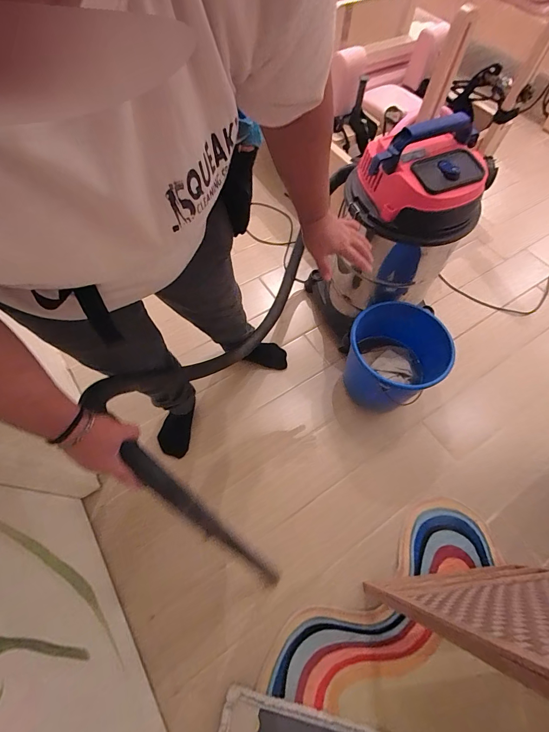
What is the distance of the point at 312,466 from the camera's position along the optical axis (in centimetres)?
97.5

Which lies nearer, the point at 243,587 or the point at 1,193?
the point at 1,193

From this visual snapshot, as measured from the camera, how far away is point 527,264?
1411 millimetres

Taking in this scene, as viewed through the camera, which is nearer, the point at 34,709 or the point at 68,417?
the point at 68,417

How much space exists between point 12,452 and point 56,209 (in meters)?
0.562

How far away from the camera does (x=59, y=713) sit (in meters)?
0.493

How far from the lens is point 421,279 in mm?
937

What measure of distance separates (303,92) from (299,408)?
858 millimetres

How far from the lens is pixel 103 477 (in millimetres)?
905

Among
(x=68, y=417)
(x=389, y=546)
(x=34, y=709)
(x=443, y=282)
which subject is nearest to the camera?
(x=68, y=417)

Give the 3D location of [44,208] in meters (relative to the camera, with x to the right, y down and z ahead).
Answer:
(-0.142, -0.098, 0.204)

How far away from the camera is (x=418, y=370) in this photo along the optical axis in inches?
39.48

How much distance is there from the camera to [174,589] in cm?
83.0

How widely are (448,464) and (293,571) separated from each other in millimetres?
550

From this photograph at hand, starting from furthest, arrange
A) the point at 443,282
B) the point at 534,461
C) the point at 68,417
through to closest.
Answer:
the point at 443,282 → the point at 534,461 → the point at 68,417

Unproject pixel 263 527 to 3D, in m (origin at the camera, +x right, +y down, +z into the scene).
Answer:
(-0.031, 0.444, 0.910)

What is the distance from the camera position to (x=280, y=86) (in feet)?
0.854

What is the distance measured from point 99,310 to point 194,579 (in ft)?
2.505

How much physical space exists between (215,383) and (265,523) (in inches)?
17.52

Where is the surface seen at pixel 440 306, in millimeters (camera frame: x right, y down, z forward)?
(640, -229, 1274)

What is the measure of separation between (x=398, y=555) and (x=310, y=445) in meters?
0.358

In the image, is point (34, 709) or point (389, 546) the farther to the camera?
point (389, 546)

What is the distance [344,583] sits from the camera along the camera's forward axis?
0.838m
